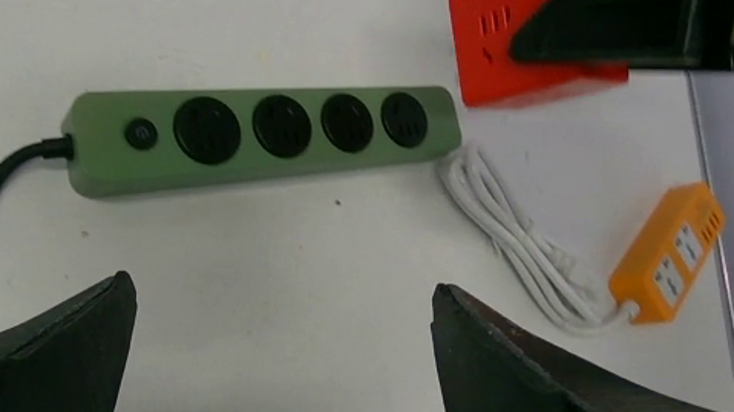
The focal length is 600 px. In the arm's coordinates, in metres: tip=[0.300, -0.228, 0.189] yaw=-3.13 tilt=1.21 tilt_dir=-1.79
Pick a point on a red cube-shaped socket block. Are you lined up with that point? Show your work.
Red cube-shaped socket block: pixel (497, 5)
Where the gripper would land if lowered straight down: (106, 336)
Gap right in the image ≈ 0.126 m
Gap up in the image ≈ 0.150 m
Image right, in the arm's axes = (cos(yaw), sin(yaw)) = (cos(-3.13), sin(-3.13)) = (-1.000, -0.012)
Image up, in the arm's axes = (-sin(yaw), cos(yaw)) = (0.012, -1.000)
Move = gap right * image right + gap up * image up = 0.126 * (-1.000, -0.012) + 0.150 * (0.012, -1.000) = (-0.124, -0.152) m
Target = tip + move = (0.300, -0.228) + (-0.124, -0.152) = (0.176, -0.380) m
Length of the move = sqrt((-0.124)^2 + (-0.152)^2) = 0.196 m
Lined up (within 0.02 m)? 0.196 >= 0.02, so no
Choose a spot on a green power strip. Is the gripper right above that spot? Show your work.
Green power strip: pixel (140, 141)
Where the gripper would land if lowered straight down: (106, 336)
Gap right in the image ≈ -0.001 m
Gap up in the image ≈ 0.091 m
Image right, in the arm's axes = (cos(yaw), sin(yaw)) = (cos(-3.13), sin(-3.13)) = (-1.000, -0.012)
Image up, in the arm's axes = (-sin(yaw), cos(yaw)) = (0.012, -1.000)
Move = gap right * image right + gap up * image up = -0.001 * (-1.000, -0.012) + 0.091 * (0.012, -1.000) = (0.002, -0.091) m
Target = tip + move = (0.300, -0.228) + (0.002, -0.091) = (0.302, -0.319) m
Length of the move = sqrt(0.002^2 + (-0.091)^2) = 0.091 m
Lined up (within 0.02 m)? 0.091 >= 0.02, so no
